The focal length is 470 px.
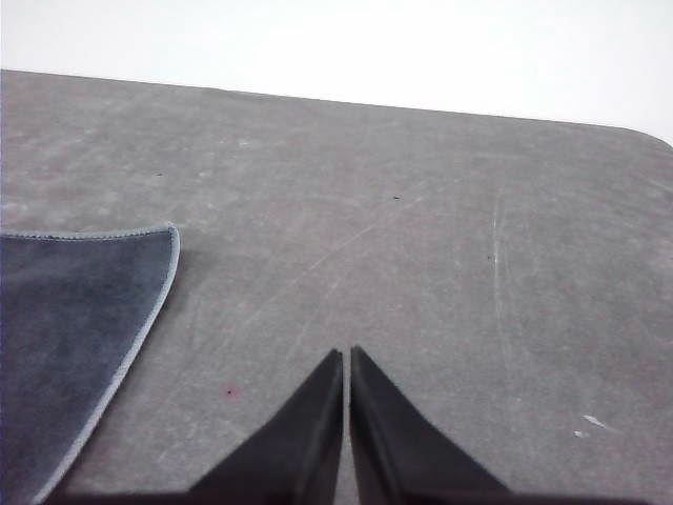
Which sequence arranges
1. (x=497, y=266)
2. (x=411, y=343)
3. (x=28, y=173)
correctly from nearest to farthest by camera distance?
1. (x=411, y=343)
2. (x=497, y=266)
3. (x=28, y=173)

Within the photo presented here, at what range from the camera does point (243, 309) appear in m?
0.306

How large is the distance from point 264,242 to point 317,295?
2.98 inches

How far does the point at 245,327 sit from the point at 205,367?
1.45 inches

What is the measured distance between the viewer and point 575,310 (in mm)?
332

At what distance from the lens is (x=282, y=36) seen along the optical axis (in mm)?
649

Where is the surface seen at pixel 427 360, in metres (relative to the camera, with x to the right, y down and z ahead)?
(0.048, 0.065, 0.282)

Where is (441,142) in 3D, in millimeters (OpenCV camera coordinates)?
(118, -134, 589)

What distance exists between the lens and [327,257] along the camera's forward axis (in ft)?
1.191

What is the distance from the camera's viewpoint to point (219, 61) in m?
0.673

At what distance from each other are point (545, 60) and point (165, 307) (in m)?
0.588

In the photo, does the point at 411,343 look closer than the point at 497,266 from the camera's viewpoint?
Yes

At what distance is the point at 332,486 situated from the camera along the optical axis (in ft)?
0.321

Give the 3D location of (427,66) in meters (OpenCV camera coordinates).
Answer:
(0.113, -0.254, 0.657)

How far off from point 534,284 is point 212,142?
0.369m

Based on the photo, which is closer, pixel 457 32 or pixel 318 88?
pixel 457 32

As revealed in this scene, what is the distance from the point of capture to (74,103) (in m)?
0.600

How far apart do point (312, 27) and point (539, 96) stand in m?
0.328

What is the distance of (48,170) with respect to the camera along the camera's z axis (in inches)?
17.44

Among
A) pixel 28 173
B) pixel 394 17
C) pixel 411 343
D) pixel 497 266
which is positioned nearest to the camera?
pixel 411 343

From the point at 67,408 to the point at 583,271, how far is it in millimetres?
356

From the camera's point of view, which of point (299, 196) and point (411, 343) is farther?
point (299, 196)

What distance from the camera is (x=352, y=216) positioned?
0.418 meters
